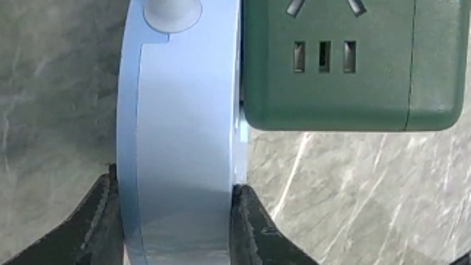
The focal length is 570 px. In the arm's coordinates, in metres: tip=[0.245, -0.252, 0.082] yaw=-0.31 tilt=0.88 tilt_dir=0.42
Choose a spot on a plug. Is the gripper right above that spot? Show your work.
Plug: pixel (357, 21)
Going straight down, the gripper lands at: (185, 193)
Gap right in the picture: about 0.036 m
Gap up in the picture: about 0.044 m
Picture right, in the arm's axes = (cos(yaw), sin(yaw)) = (cos(-0.31), sin(-0.31)) = (0.952, -0.305)
Picture up, in the arm's axes = (-sin(yaw), cos(yaw)) = (0.305, 0.952)
Move = gap right * picture right + gap up * picture up = 0.036 * (0.952, -0.305) + 0.044 * (0.305, 0.952) = (0.048, 0.031) m
Target = tip + move = (0.245, -0.252) + (0.048, 0.031) = (0.293, -0.221) m
Distance to move = sqrt(0.048^2 + 0.031^2) = 0.057 m
Lined up (within 0.02 m)? 0.057 >= 0.02, so no
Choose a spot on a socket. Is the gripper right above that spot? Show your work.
Socket: pixel (172, 123)
Going straight down, the gripper lands at: (185, 193)
Gap right in the picture: about -0.007 m
Gap up in the picture: about 0.022 m
Picture right, in the arm's axes = (cos(yaw), sin(yaw)) = (cos(-0.31), sin(-0.31)) = (0.952, -0.305)
Picture up, in the arm's axes = (-sin(yaw), cos(yaw)) = (0.305, 0.952)
Move = gap right * picture right + gap up * picture up = -0.007 * (0.952, -0.305) + 0.022 * (0.305, 0.952) = (0.000, 0.023) m
Target = tip + move = (0.245, -0.252) + (0.000, 0.023) = (0.245, -0.229) m
Distance to move = sqrt(0.000^2 + 0.023^2) = 0.023 m
Lined up (within 0.02 m)? 0.023 >= 0.02, so no
